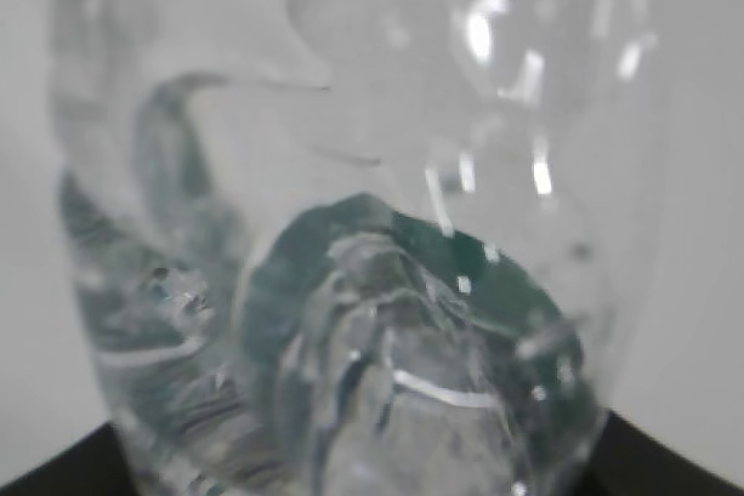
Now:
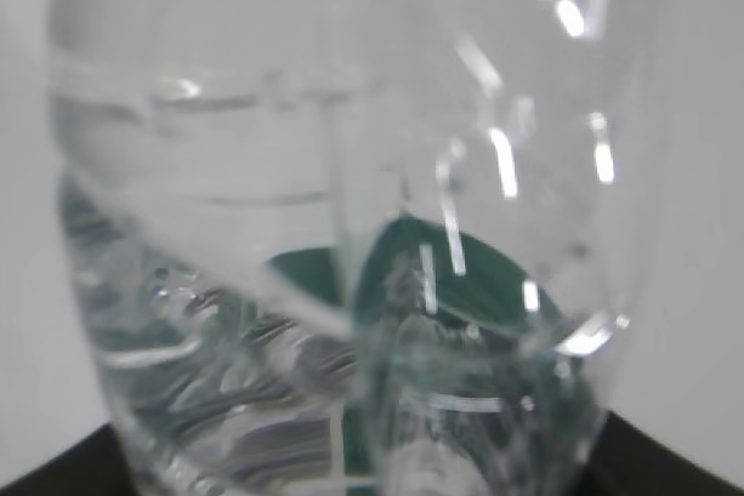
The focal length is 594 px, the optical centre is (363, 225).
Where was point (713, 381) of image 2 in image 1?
out of view
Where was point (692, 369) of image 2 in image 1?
out of view
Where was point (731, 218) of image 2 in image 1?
out of view
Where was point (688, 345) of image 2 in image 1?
out of view
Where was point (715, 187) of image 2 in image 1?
out of view
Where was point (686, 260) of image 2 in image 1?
out of view
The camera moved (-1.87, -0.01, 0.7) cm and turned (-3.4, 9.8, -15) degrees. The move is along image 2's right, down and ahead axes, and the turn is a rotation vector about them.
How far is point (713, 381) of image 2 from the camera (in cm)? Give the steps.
Match in image 1: out of view, so can't triangulate
Depth ≈ 28.0 cm
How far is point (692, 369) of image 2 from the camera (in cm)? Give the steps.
Match in image 1: out of view, so can't triangulate
Depth ≈ 28.2 cm
